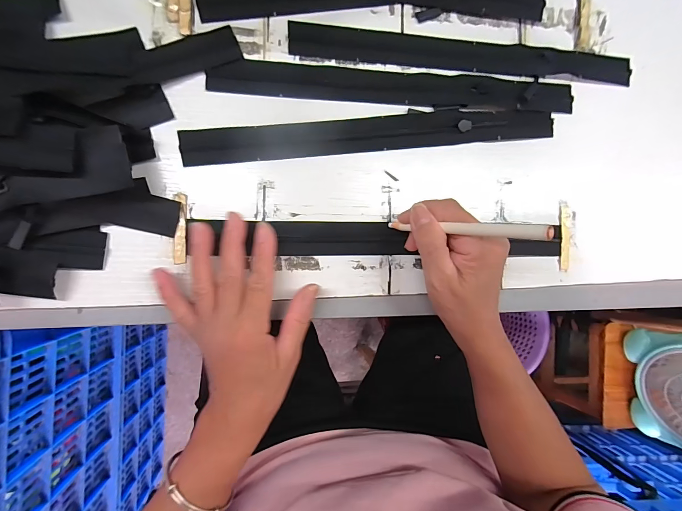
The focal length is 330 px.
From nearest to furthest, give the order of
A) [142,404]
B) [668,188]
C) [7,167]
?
[7,167]
[668,188]
[142,404]

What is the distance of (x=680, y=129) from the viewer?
14.92 inches

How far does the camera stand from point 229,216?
0.860ft

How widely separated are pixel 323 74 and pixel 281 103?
49mm

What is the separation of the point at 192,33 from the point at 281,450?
416 millimetres

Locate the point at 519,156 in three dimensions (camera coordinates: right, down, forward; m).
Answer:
(0.178, -0.099, 0.331)

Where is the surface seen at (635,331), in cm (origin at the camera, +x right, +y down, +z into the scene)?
(60.6, 15.7, 68.5)

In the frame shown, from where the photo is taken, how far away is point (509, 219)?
328 mm

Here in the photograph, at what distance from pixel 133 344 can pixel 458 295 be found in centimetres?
80.0

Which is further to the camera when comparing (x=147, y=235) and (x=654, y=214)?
(x=654, y=214)

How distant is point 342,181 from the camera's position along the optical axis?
302 millimetres

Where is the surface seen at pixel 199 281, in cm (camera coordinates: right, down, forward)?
(-10.8, 2.0, 25.5)

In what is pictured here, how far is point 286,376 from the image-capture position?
0.878 ft

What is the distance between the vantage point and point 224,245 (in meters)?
0.259

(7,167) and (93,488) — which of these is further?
(93,488)

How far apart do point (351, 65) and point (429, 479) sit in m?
0.378

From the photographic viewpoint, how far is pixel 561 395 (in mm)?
832

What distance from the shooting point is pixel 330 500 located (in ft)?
0.900

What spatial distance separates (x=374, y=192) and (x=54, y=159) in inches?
9.57

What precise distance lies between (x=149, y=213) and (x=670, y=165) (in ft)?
1.837

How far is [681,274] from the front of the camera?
1.237 ft

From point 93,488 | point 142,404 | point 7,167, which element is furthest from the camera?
point 142,404

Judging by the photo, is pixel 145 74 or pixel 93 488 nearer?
pixel 145 74
